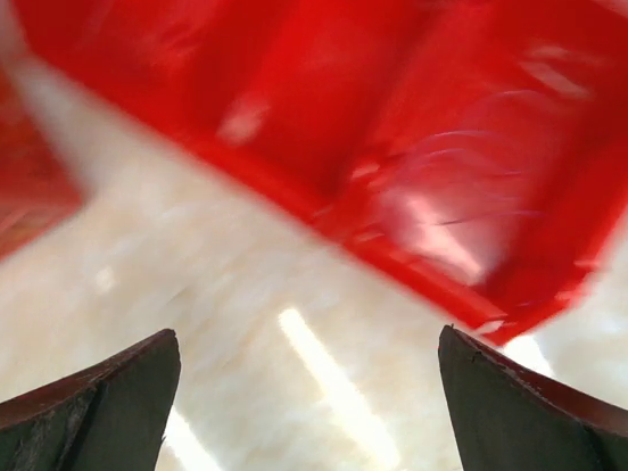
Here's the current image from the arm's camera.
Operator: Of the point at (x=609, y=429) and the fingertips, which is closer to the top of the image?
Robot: The fingertips
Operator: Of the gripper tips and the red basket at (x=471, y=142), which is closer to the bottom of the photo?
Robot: The gripper tips
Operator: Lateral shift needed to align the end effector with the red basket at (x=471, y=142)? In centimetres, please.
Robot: Right: 10.3cm
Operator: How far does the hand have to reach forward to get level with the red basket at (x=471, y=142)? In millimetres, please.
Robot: Roughly 174mm
